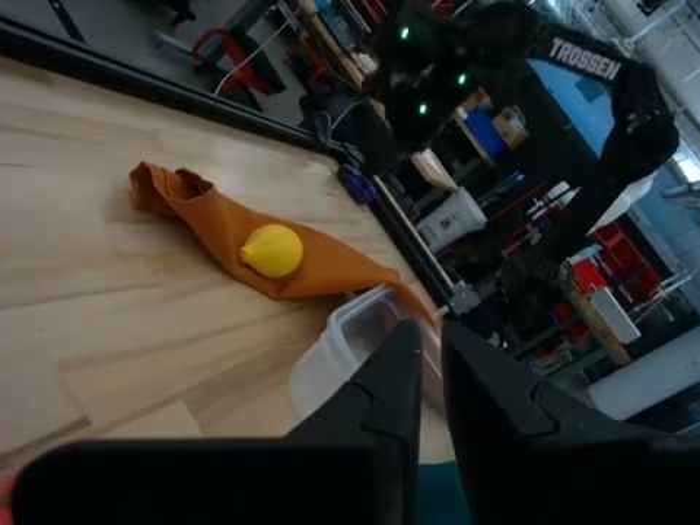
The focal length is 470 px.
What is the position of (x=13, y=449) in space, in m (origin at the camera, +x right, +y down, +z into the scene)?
(-0.132, 0.074, 0.194)

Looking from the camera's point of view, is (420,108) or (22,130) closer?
(22,130)

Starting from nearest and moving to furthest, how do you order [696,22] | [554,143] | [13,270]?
[13,270] → [696,22] → [554,143]

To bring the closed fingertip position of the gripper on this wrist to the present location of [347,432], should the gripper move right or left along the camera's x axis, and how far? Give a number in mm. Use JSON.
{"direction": "left", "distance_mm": 19}

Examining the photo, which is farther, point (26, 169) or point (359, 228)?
point (359, 228)

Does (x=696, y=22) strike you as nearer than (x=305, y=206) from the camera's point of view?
No

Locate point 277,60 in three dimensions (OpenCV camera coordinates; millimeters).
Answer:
(-546, -1550, 3684)

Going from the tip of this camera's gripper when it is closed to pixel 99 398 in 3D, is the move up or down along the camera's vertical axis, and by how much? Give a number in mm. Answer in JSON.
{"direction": "down", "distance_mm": 45}

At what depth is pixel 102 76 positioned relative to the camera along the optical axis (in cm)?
39.0

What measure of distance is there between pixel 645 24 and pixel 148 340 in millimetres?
4632

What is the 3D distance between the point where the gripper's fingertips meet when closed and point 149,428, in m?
0.191

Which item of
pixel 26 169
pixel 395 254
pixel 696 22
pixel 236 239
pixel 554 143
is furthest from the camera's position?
pixel 554 143

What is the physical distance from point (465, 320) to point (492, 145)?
13.450 ft

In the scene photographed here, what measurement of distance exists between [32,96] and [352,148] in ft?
1.868

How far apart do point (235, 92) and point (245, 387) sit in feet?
9.229

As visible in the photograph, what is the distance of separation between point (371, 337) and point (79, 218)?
0.264 m

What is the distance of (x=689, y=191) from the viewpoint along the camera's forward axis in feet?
12.919

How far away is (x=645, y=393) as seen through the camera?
4.302 metres

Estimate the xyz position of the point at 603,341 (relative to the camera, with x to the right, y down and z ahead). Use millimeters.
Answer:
(1276, 401, 2273)

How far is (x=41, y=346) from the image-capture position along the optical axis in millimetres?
228

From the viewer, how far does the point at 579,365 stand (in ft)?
7.894

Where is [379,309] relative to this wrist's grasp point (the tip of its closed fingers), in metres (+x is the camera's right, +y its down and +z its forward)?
(0.010, 0.024, 0.331)

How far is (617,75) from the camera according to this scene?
1.794 ft

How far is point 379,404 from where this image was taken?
0.217ft

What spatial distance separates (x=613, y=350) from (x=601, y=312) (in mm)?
195

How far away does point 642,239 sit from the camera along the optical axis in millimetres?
4190

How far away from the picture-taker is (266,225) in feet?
1.301
